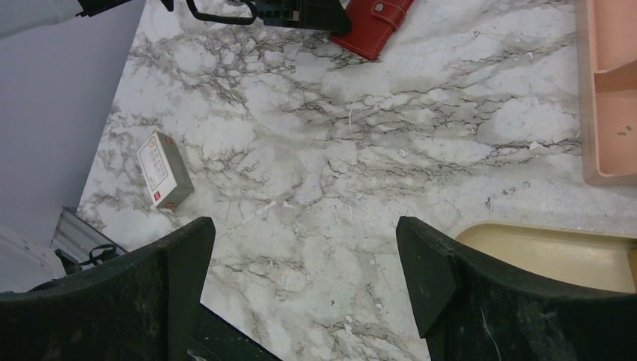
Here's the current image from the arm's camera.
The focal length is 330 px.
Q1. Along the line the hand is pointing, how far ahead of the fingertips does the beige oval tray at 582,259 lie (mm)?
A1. 39

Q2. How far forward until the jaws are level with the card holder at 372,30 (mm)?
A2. 300

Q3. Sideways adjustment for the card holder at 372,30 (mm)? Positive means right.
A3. 72

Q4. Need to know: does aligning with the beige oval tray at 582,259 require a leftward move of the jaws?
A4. No

